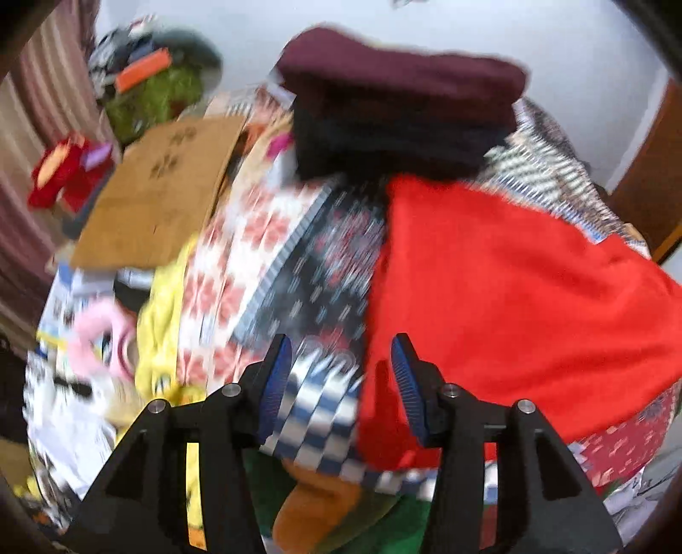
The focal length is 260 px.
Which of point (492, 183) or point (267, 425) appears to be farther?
point (492, 183)

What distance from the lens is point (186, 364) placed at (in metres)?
0.197

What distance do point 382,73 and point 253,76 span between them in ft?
4.504

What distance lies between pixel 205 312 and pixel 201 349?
0.033m

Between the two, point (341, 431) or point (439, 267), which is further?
point (439, 267)

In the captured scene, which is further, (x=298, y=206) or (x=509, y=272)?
(x=298, y=206)

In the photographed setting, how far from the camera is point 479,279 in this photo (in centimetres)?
17.5

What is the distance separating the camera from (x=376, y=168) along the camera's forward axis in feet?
0.989

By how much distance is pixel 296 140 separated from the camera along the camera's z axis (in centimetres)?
29.2

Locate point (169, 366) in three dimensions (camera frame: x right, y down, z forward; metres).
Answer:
(-0.188, 0.100, 0.230)

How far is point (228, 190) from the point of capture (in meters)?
0.446

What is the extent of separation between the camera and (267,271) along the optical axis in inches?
8.03

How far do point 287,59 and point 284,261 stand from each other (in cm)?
16.9

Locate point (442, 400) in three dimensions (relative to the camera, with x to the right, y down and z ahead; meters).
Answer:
(0.032, 0.039, 0.071)

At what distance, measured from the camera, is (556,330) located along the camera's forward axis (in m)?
0.156

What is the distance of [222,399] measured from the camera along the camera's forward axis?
2.74 inches

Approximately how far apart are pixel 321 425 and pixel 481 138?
12.93 inches

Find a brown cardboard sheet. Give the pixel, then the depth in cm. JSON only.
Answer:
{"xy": [162, 191], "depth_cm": 39.9}
